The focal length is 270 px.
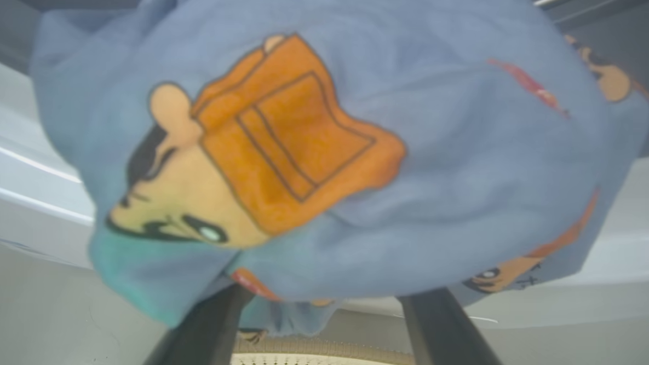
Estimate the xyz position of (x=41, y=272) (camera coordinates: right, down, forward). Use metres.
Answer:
(-0.341, 0.110, 0.311)

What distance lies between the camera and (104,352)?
290 millimetres

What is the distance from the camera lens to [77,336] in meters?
0.293

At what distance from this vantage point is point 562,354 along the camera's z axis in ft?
1.123

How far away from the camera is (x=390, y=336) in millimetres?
330

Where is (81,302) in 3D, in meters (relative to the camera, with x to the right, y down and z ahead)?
(-0.284, 0.141, 0.307)

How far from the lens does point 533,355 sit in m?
0.337

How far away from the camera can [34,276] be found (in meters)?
0.308

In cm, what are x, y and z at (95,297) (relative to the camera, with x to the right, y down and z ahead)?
(-27.0, 13.7, 31.1)

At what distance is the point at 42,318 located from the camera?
0.293 m

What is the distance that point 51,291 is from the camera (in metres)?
0.306

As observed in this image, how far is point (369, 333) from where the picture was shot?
0.329 meters
